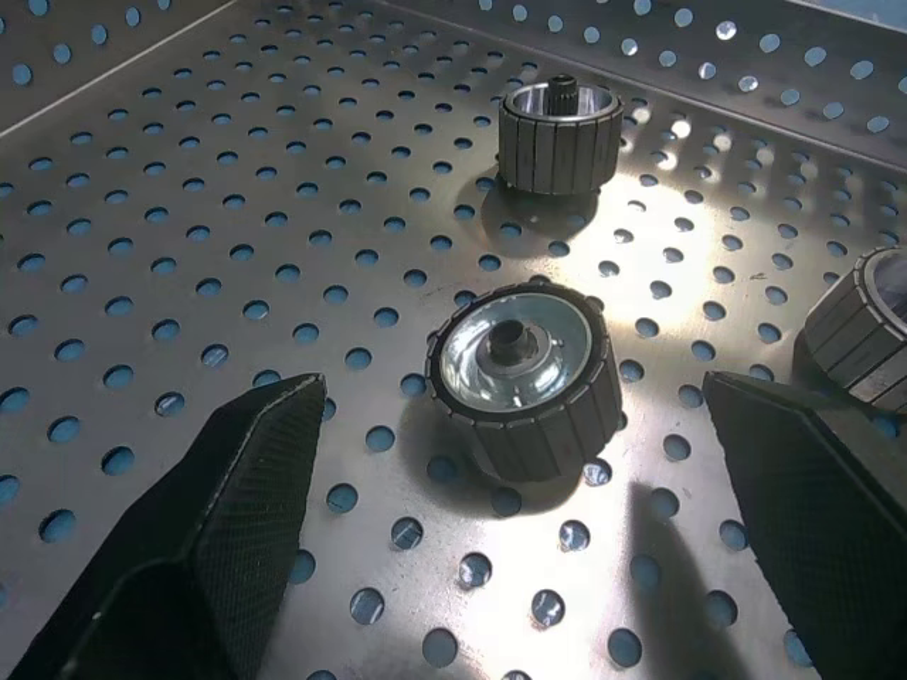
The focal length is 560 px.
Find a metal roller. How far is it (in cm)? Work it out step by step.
Position in the image: (855, 332)
Edges: (855, 265), (855, 395)
Size in the image = 395 - 265 = 130 px
Actual size: about 3.1 cm
Depth = focal length * actual size / size in the image = 560 * 3.1 / 130 = 13.4 cm
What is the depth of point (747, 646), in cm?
9.9
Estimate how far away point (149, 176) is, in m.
0.159
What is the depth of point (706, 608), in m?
0.103
